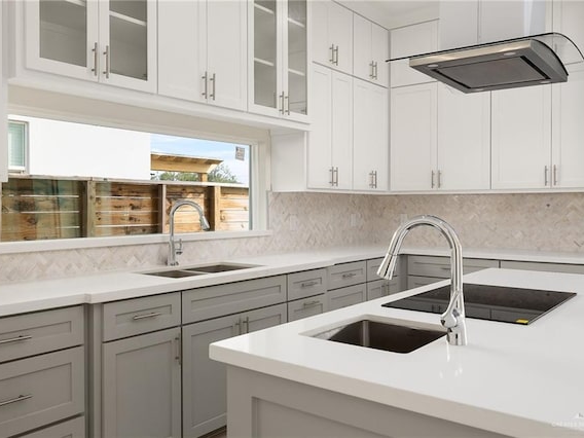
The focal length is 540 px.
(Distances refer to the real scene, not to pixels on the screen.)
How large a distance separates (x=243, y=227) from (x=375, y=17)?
220 centimetres

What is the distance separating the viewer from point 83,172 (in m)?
2.95

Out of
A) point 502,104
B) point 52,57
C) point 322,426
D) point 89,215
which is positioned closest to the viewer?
point 322,426

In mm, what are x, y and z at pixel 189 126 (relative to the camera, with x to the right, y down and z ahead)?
(-654, -588, 3447)

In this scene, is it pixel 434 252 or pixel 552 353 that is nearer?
pixel 552 353

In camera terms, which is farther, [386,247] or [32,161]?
[386,247]

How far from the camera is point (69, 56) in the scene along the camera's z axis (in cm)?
240

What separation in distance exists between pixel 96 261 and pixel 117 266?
0.14m

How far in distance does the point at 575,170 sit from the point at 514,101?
690mm

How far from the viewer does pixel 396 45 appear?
190 inches

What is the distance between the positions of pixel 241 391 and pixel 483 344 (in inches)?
25.2

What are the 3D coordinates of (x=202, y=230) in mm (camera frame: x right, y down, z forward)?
(-601, 79, 3602)

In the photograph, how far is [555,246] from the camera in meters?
4.35

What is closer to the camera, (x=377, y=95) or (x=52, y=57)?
(x=52, y=57)

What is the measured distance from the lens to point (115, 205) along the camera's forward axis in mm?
3108

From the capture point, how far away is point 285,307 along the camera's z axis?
3.22m

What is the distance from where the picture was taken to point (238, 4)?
3.23 meters

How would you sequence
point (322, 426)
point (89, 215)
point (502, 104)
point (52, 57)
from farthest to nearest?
point (502, 104), point (89, 215), point (52, 57), point (322, 426)

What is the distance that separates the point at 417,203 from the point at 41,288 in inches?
142

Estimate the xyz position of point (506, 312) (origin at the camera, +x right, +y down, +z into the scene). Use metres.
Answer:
(0.72, 0.31, 1.82)

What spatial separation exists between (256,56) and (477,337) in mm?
2471

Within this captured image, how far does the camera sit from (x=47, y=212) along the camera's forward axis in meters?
2.77

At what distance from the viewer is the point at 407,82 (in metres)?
4.74
